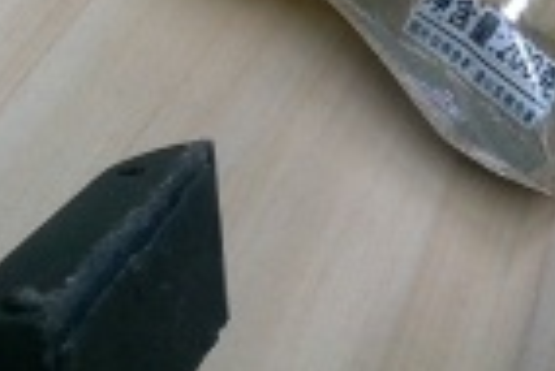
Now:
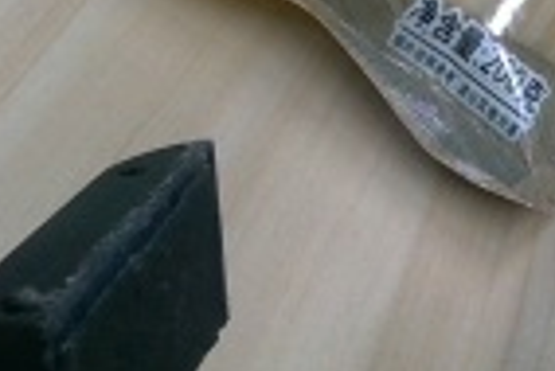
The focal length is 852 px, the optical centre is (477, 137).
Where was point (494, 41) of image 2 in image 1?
[510, 27]
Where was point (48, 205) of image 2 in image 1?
[64, 191]
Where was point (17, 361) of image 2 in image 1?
on the gripper
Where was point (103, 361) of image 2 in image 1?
on the gripper
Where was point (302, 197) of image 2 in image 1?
[318, 184]
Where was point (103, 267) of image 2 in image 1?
on the gripper
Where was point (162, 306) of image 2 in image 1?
on the gripper
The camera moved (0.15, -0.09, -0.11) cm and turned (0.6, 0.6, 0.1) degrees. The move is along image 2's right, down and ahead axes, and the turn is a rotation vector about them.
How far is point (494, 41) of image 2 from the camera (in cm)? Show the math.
Match in image 1: (510, 27)
Lens distortion: small
Corrected for the turn = (510, 27) rotated by (-0.6, -0.6, -0.1) degrees = (501, 36)
Parallax in x = 501 - 494 = 7 px, too small to triangulate
Depth: about 16.9 cm
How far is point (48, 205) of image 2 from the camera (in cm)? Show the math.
Match in image 1: (64, 191)
Lens distortion: small
Corrected for the turn = (64, 191) rotated by (-0.6, -0.6, -0.1) degrees = (53, 201)
Parallax in x = 53 - 48 = 5 px, too small to triangulate
Depth: about 15.2 cm
